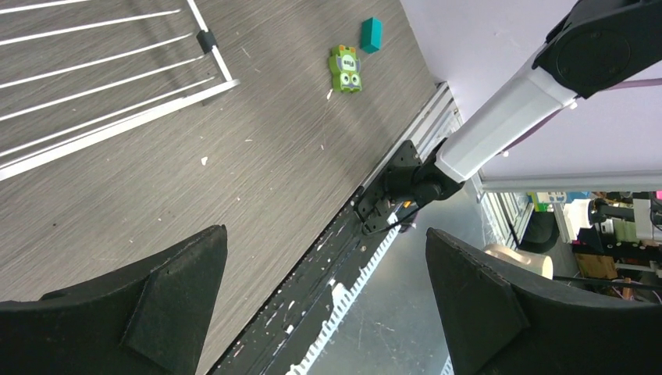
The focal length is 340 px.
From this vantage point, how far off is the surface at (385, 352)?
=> 24.0 inches
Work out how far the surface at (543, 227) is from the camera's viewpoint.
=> 73.1 inches
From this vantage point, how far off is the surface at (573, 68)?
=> 11.8 inches
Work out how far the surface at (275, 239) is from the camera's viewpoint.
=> 18.2 inches
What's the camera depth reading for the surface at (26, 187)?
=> 11.6 inches
